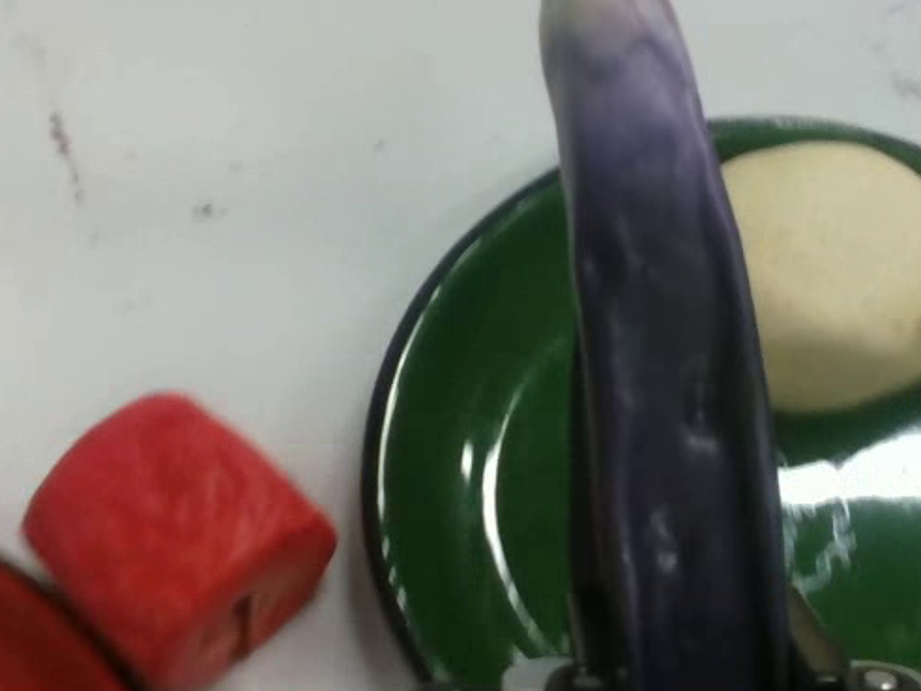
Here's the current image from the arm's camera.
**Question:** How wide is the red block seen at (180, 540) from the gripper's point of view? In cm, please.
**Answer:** about 7.5 cm

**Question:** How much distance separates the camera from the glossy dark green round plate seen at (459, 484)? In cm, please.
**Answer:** about 32.4 cm

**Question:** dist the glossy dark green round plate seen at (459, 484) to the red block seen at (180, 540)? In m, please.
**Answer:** about 0.082 m

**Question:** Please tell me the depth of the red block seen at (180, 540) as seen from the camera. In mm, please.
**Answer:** about 278 mm

